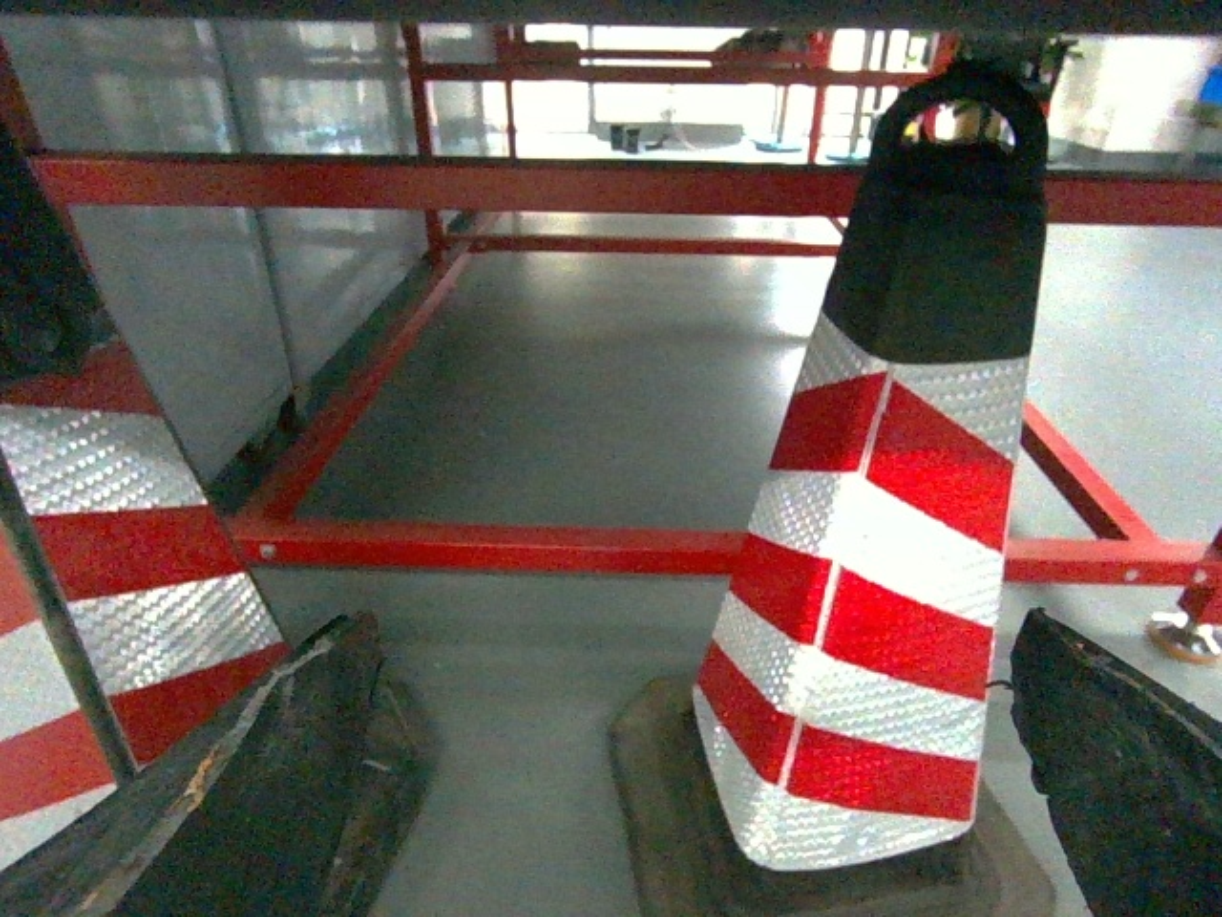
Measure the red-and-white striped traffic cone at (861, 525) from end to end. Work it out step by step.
Actual size ≈ 54.2 cm
Edges: (820, 868), (914, 90)
Size in the image = sqrt((914 - 820)^2 + (868 - 90)^2) = 784 px
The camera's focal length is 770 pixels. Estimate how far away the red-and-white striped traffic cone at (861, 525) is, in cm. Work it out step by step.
Depth = focal length * actual size / size in the image = 770 * 54.2 / 784 = 53.2 cm
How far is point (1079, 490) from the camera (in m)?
1.010
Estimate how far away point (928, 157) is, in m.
0.424
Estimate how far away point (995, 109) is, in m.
0.421
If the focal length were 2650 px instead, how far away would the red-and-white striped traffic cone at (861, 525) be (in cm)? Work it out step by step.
Depth = focal length * actual size / size in the image = 2650 * 54.2 / 784 = 183.2 cm
